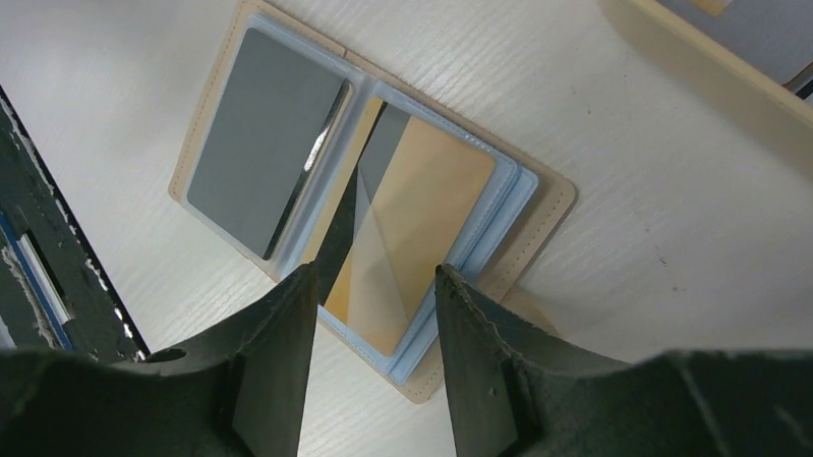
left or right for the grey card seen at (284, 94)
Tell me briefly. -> Left, as far as I can tell.
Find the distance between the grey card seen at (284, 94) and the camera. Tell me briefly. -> 18.4cm from the camera.
